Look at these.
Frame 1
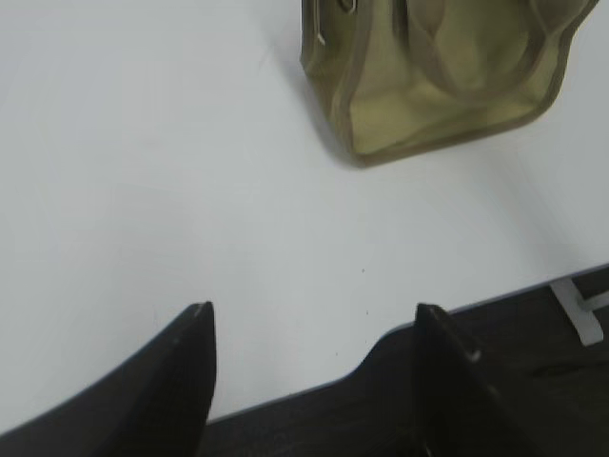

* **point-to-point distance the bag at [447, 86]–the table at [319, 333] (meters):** 0.232
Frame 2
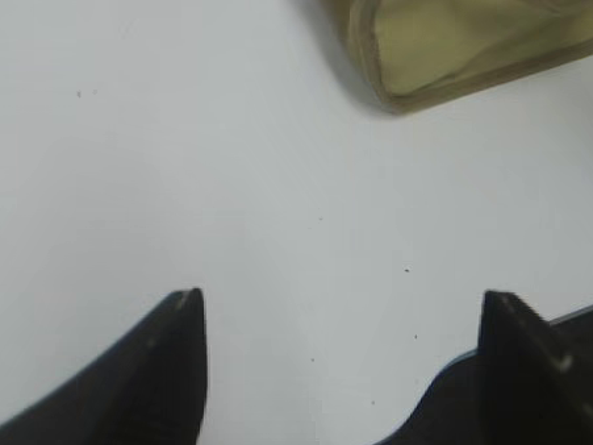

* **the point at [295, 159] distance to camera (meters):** 0.404
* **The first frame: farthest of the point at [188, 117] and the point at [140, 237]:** point at [188, 117]
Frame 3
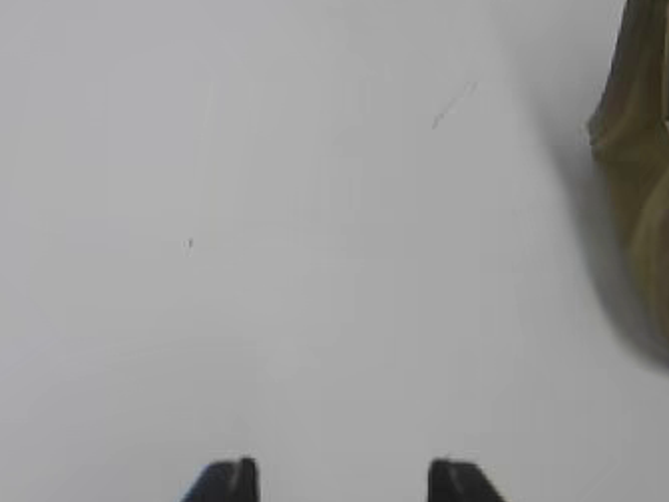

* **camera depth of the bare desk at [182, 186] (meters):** 0.498
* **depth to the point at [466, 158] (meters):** 0.519
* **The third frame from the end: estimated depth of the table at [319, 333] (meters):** 0.369
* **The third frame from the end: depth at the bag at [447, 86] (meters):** 0.399
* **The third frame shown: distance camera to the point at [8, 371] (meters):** 0.421
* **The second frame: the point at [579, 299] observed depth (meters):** 0.362
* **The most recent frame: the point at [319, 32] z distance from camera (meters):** 0.589
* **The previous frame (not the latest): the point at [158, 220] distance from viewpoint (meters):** 0.386
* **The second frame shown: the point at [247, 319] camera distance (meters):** 0.360
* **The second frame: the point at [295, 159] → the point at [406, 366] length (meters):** 0.141
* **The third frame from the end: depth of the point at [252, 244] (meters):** 0.405
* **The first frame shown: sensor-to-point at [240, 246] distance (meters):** 0.403
